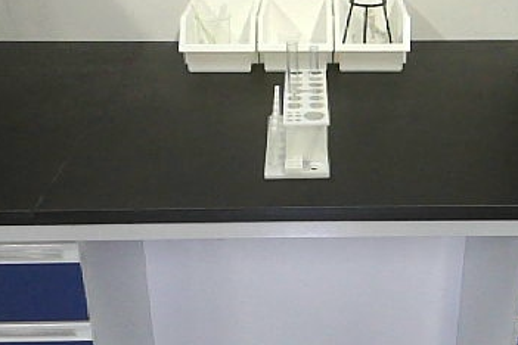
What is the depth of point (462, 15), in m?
1.661
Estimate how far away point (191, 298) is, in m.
1.547
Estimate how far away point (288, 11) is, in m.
1.649
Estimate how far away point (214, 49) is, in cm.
148.4
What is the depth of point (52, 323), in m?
1.149
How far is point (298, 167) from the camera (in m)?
1.109
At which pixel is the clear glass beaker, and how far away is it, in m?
(211, 24), 1.626 m
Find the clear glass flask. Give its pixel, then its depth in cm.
(368, 24), 160.3 cm
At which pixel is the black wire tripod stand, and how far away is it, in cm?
(366, 6), 162.9 cm
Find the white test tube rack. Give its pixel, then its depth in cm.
(298, 131), 109.2 cm
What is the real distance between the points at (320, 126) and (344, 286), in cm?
55.2
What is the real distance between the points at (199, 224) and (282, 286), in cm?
52.4
